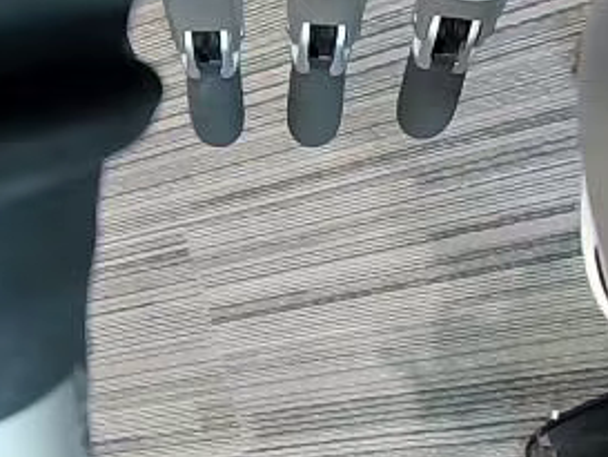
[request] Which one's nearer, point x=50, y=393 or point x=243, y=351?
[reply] point x=50, y=393
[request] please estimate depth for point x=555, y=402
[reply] 59.8 centimetres
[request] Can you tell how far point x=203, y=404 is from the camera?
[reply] 68.3 centimetres
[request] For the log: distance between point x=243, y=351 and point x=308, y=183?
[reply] 18.0 centimetres
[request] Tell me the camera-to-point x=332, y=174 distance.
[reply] 62.4 centimetres
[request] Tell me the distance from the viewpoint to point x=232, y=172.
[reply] 64.7 centimetres
